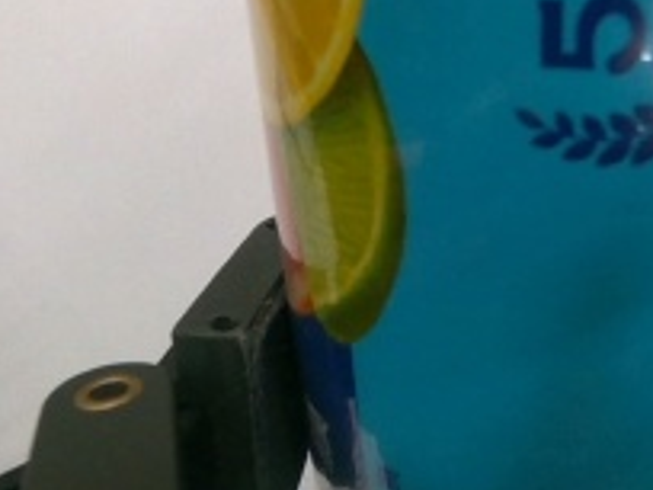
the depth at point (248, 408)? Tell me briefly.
7.4 centimetres.
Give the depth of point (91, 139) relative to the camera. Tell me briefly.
Somewhere near 28.6 centimetres.
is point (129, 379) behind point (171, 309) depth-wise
no
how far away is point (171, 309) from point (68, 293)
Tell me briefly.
Roughly 3.7 centimetres in a straight line.
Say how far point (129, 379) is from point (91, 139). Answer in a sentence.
They're about 23.0 centimetres apart.
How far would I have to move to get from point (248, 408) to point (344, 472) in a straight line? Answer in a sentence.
I get 1.2 centimetres.
